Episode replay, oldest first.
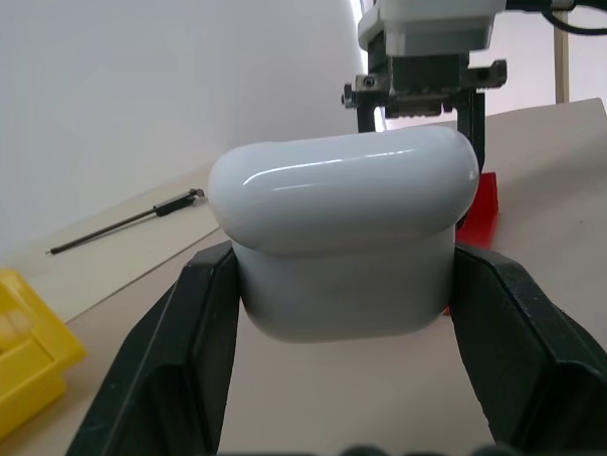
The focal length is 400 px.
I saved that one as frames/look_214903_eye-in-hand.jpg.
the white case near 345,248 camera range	0.081m
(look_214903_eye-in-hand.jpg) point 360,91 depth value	0.210m
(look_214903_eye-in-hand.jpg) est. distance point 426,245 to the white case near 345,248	0.018m
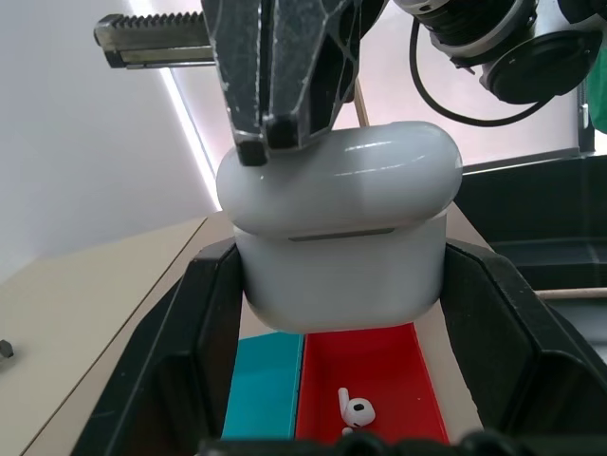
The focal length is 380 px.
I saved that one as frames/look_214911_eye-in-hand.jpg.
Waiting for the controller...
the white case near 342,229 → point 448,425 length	0.167m
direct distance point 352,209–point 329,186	0.006m
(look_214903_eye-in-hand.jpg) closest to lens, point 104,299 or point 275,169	Point 275,169
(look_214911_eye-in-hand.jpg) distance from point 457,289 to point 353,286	0.024m
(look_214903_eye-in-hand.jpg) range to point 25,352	0.196m
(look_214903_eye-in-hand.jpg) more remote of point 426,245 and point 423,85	Point 423,85
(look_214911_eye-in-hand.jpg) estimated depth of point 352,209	0.072m
